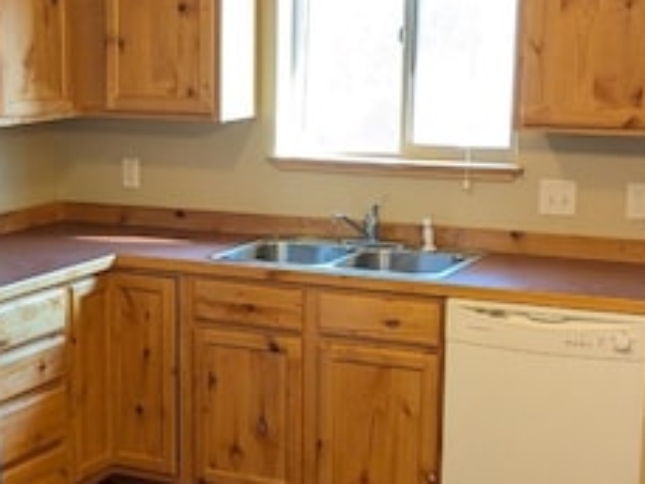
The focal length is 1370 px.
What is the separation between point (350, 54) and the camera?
195 inches

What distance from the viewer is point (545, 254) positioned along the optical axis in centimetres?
465

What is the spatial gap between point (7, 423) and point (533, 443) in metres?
1.59

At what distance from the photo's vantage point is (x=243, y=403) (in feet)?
14.8

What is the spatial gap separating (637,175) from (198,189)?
1601 millimetres

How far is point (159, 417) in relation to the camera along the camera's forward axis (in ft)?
15.2

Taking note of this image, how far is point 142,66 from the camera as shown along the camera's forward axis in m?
4.83

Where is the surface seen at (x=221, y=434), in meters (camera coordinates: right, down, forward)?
(-0.34, 0.64, 4.55)

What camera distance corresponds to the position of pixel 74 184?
5.37m

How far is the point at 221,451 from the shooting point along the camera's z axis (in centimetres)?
456

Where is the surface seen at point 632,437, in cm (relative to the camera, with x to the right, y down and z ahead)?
(86, 55, 394)

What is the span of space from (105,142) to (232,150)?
55 centimetres

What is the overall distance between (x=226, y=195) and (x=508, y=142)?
3.50 ft

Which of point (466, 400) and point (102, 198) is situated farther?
point (102, 198)

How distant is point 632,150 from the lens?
447cm

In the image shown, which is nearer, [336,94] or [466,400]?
[466,400]

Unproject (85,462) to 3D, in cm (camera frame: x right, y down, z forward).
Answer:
(-80, 75, 458)

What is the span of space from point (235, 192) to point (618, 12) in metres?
1.61

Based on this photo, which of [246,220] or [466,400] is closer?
[466,400]

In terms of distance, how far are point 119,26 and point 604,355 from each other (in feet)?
6.72

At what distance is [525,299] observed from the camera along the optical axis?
4040 mm
